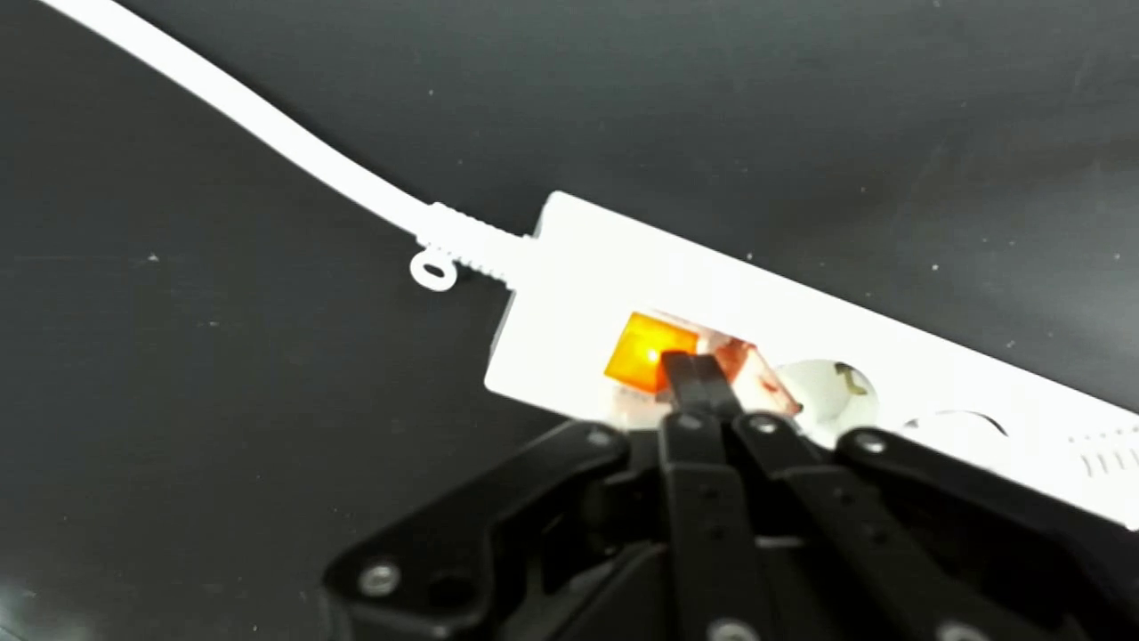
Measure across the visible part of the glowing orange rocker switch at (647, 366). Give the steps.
Real span ≈ 1.9 cm
Edges: (636, 390), (667, 323)
Span in the image = √((667 − 636)² + (390 − 323)²) = 74 px
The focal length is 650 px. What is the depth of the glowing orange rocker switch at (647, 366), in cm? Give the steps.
Distance = focal length × real span ÷ span in the image = 650 × 1.9 ÷ 74 = 16.7 cm
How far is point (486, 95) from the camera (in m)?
0.179
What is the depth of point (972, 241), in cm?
19.5
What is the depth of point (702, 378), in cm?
15.3
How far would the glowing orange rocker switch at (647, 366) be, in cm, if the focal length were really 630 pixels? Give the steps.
Distance = focal length × real span ÷ span in the image = 630 × 1.9 ÷ 74 = 16.2 cm
